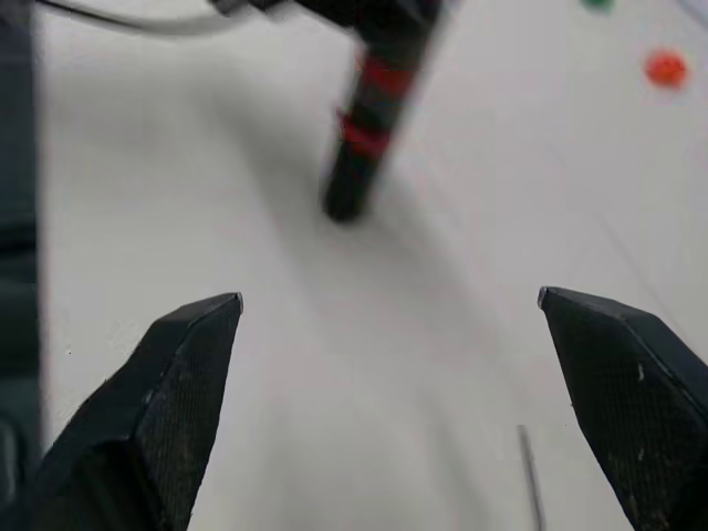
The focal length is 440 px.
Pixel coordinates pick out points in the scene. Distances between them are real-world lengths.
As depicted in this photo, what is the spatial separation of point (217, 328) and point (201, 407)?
1.5 cm

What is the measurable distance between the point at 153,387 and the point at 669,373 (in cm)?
7.4

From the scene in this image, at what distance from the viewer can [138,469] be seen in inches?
2.26

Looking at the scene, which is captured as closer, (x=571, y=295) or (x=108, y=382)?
(x=108, y=382)

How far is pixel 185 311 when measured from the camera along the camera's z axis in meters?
0.086

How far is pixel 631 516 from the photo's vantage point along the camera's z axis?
2.74 inches

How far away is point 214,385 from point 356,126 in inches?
7.32

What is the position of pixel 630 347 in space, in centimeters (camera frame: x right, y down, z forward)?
(4.7, 1.3, 6.9)

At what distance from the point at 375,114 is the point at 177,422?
7.69 inches

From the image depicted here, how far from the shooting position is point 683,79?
517 mm

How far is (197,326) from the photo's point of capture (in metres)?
0.075

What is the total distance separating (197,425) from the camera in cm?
7.4

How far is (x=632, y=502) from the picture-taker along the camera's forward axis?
0.069 m

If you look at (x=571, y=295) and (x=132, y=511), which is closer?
(x=132, y=511)

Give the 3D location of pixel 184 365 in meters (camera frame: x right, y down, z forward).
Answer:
(-0.025, 0.016, 0.068)

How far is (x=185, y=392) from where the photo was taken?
69 mm
